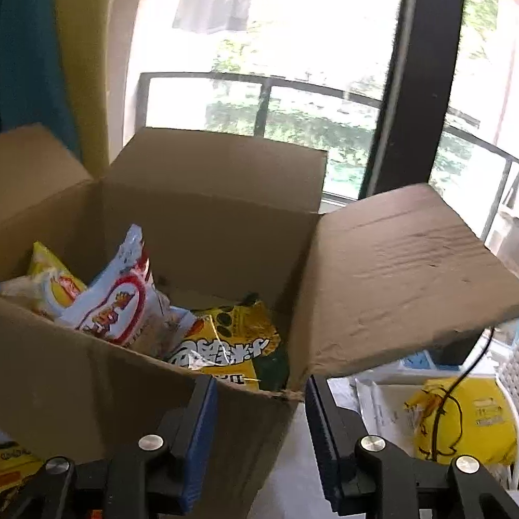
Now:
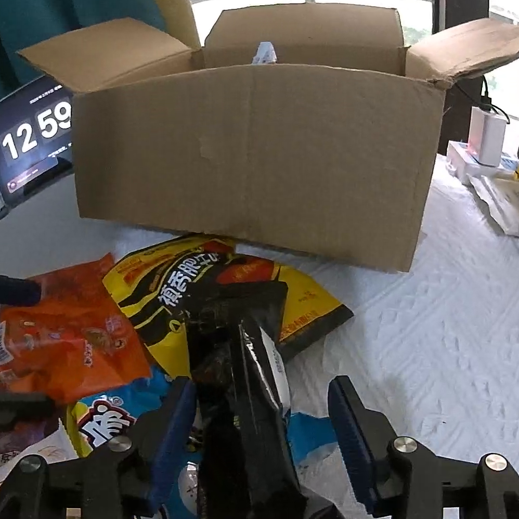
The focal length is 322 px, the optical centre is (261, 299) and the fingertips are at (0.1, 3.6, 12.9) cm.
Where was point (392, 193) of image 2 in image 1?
[223, 477]
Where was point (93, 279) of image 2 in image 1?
out of view
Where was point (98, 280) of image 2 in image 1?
out of view
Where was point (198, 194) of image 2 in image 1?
[36, 434]
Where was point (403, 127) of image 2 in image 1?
[237, 430]
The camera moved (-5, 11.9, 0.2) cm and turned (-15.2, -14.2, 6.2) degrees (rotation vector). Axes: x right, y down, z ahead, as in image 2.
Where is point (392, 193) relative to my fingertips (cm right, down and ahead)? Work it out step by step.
Same point in image 1: (223, 477)
Lens distortion: too large to triangulate
Depth ≈ 16.2 cm
Right of the camera ≈ 7.3 cm
Down from the camera ≈ -5.9 cm
Offset = (right, down, depth) − fingertips = (7.3, -5.9, 16.2) − (0.1, 3.6, 12.9) = (7.2, -9.5, 3.3) cm
Is that point where the fingertips would close? no
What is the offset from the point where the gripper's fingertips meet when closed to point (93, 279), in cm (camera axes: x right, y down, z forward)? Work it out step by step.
Same point in image 1: out of view, so can't triangulate
Depth ≈ 22.6 cm
Right of the camera ≈ -13.1 cm
Down from the camera ≈ -1.5 cm
Offset = (right, down, depth) − fingertips = (-13.1, -1.5, 22.6) − (0.1, 3.6, 12.9) = (-13.2, -5.1, 9.7) cm
Is that point where the fingertips would close? no
